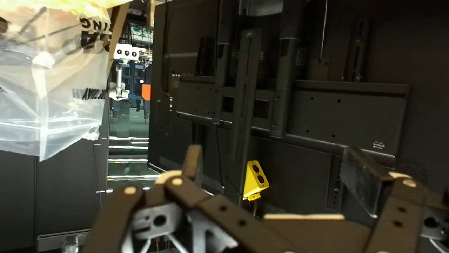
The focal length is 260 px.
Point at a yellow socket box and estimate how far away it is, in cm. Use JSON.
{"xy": [255, 179], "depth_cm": 80.6}
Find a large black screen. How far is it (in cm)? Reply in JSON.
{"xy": [315, 168], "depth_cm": 71.5}
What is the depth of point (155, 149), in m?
1.36
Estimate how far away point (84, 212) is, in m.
5.06
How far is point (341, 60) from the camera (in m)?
0.67
